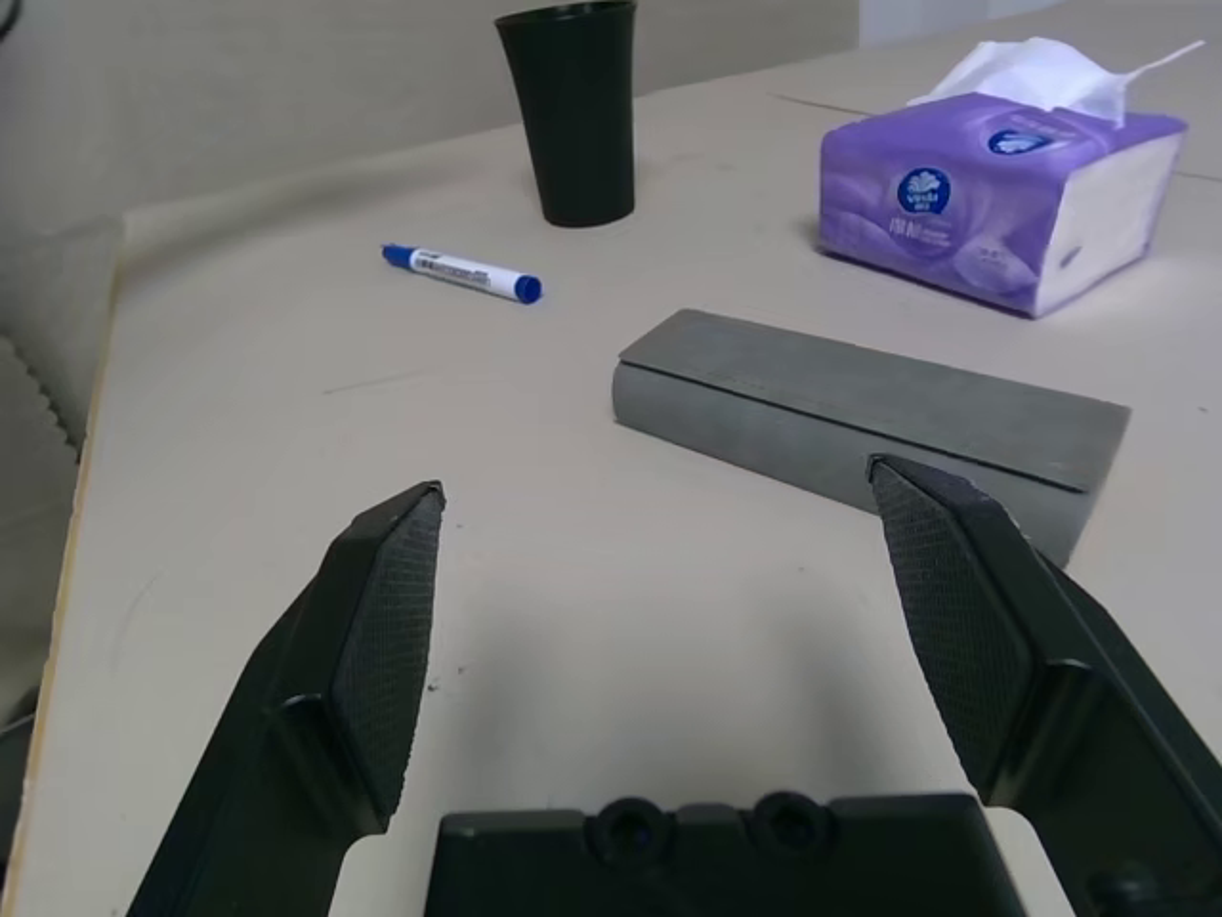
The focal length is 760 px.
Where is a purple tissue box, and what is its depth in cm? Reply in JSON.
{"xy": [999, 201], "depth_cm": 30.1}
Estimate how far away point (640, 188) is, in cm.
53.1
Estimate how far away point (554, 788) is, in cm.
16.4
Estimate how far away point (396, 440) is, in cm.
29.3
